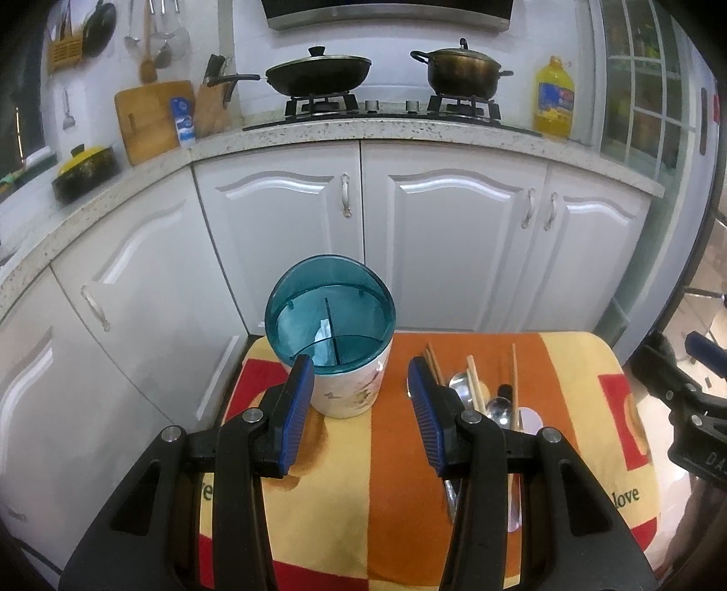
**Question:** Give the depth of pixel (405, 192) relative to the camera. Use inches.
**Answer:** 23.7 in, roughly.

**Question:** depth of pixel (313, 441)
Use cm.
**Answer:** The depth is 27.7 cm.

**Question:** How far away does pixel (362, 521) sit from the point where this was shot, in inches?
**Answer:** Approximately 8.1 in.

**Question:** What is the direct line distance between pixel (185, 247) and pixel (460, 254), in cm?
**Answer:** Just about 72.1 cm.

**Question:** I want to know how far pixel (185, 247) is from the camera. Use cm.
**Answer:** About 62.5 cm from the camera.

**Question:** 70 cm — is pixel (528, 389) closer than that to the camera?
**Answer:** yes

